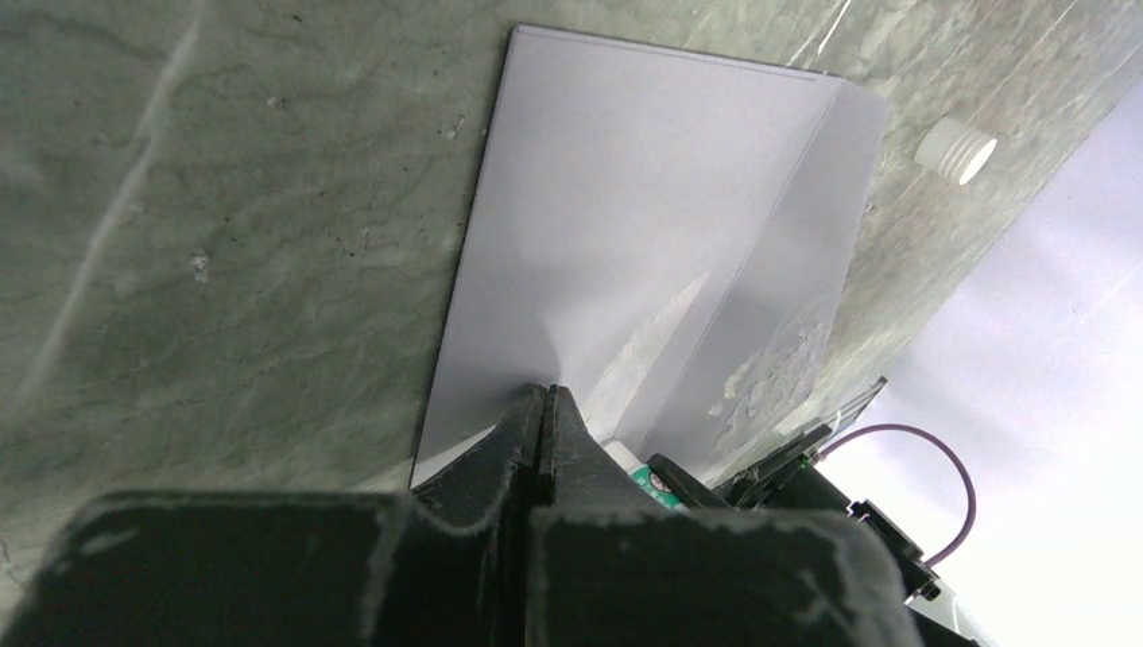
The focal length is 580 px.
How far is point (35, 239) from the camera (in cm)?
6.1
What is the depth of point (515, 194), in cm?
10.2
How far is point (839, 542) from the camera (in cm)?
3.3
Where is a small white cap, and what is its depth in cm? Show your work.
Pixel: (954, 151)
Opposite edges: (927, 136), (983, 165)
Size in the image = sqrt((983 - 927)**2 + (165 - 136)**2) = 63 px
True size ~ 2.4 cm
Distance = focal length * true size / size in the image = 580 * 2.4 / 63 = 22.1 cm
